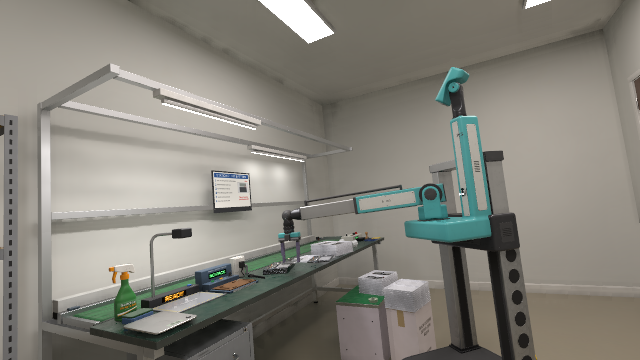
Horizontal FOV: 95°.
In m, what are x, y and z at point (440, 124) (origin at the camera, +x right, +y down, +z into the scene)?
(1.532, -0.706, 3.777)

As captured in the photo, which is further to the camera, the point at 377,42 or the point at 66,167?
the point at 377,42

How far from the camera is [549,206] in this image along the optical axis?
10.554 feet

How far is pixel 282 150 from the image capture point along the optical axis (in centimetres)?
313.6

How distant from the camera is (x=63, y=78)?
66.59 inches

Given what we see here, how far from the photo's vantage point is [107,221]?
1797 millimetres

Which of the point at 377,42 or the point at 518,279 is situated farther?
the point at 377,42

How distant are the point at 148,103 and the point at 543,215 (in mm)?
3940

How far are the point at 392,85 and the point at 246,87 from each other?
2031mm

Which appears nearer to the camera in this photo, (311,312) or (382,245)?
(311,312)

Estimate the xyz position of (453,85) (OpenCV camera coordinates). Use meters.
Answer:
(0.644, -0.456, 1.433)

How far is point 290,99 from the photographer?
12.536 ft

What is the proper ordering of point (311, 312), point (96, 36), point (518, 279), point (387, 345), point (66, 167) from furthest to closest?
point (311, 312) → point (387, 345) → point (96, 36) → point (66, 167) → point (518, 279)

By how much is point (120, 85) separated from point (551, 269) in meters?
4.299

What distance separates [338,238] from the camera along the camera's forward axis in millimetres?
3470

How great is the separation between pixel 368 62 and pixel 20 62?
9.334 feet

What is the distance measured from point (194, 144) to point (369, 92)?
8.799ft

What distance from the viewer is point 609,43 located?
296.7 cm

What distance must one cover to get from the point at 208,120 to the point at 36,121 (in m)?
1.167

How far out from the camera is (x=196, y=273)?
1.608 meters

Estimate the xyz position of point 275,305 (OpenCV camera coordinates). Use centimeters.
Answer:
(-45.8, 129.2, 306.0)

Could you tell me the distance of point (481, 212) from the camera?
4.489ft

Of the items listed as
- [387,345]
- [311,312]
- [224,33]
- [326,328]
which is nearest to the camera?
[387,345]
